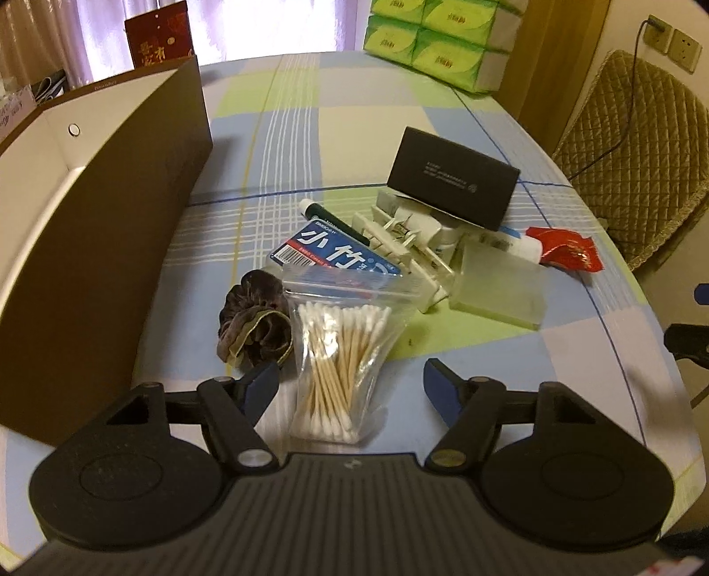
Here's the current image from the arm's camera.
Q: From this vantage point, how far off is the red foil sachet at (565,251)?
(A) 675 mm (B) 140 mm (C) 237 mm (D) 400 mm
A: (C)
Q: closer to camera: the dark green tube at (333,219) or the spot at (244,452)?
(A) the dark green tube at (333,219) (B) the spot at (244,452)
A: (B)
Q: Seen from the camera, which is farther off, the frosted translucent box at (501,284) or the long brown open box at (102,248)?
(A) the frosted translucent box (B) the long brown open box
A: (A)
Q: Measure the straight-line distance from the dark velvet scrunchie at (255,326) to the spot at (453,198).
(A) 139 mm (B) 294 mm
A: (A)
Q: How far back from the lens is the spot at (399,208)?
(A) 222 mm (B) 395 mm (C) 125 mm
A: (A)
Q: Is the checked tablecloth at (510,355) or the dark velvet scrunchie at (255,326) the nearer one?
(A) the dark velvet scrunchie (B) the checked tablecloth
A: (A)
Q: How far does the camera sit from the white plastic clip rack at (408,248)?
(A) 210 mm (B) 341 mm
A: (A)
